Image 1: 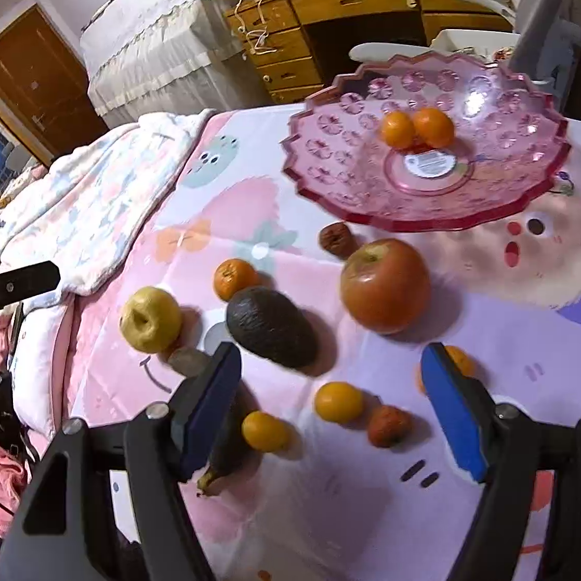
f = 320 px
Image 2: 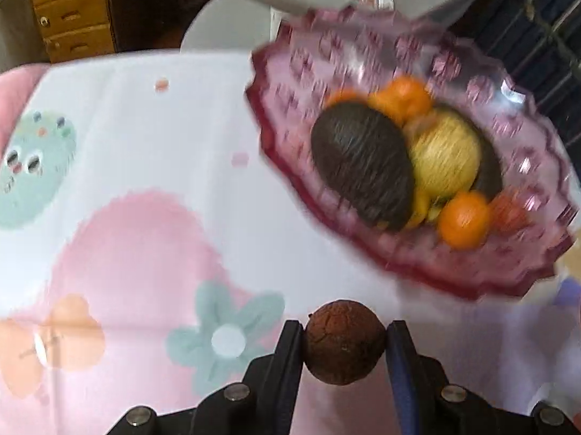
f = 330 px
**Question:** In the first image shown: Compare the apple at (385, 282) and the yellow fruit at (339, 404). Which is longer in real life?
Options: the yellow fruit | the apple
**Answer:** the apple

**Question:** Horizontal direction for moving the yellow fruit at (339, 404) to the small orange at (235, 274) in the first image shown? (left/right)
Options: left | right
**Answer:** left

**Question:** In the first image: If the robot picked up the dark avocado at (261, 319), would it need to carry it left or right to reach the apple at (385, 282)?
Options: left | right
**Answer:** right

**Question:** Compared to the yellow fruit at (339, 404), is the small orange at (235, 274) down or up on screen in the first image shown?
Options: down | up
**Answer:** up

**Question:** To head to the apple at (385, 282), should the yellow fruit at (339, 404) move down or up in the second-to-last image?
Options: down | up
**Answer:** up

